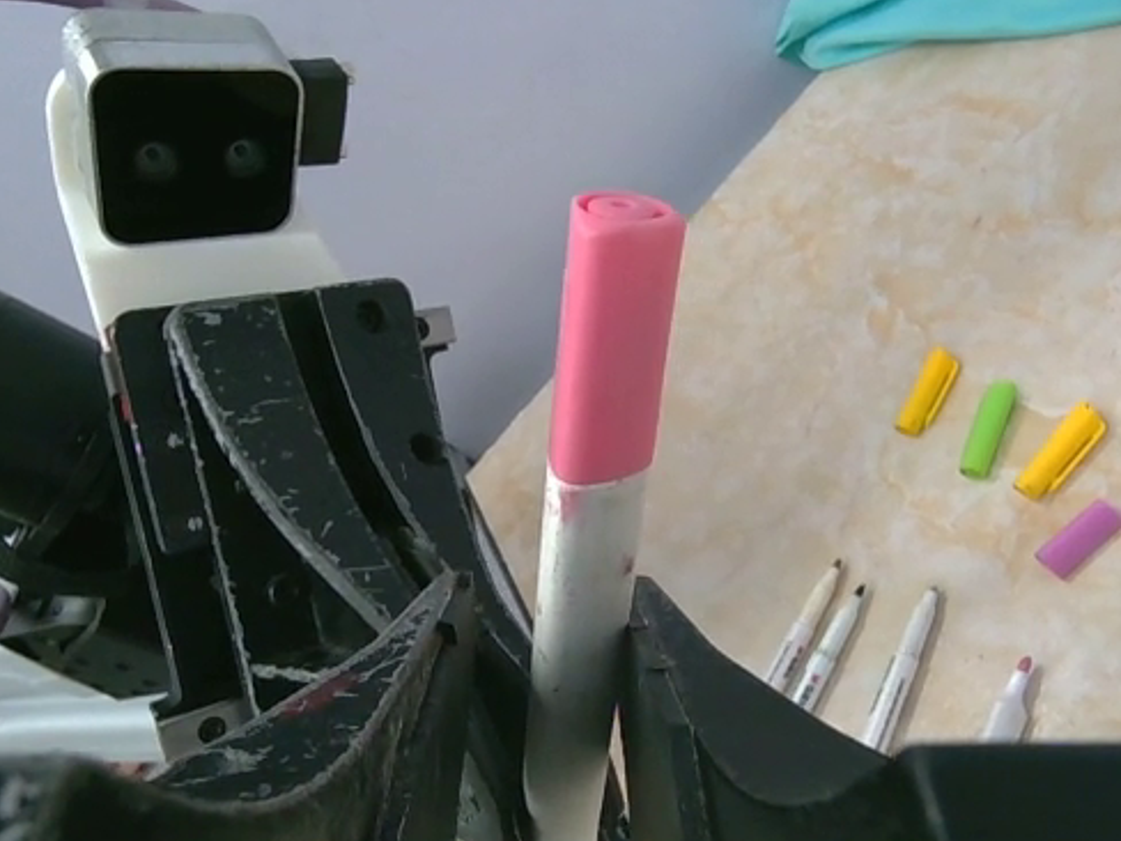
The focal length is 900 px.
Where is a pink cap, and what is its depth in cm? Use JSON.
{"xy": [623, 263], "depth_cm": 8.8}
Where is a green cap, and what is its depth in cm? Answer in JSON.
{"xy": [1000, 396], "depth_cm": 37.4}
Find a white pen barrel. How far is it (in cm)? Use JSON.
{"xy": [593, 522], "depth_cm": 10.5}
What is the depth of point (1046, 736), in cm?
30.7
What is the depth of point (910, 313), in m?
0.442
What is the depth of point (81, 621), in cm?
29.2
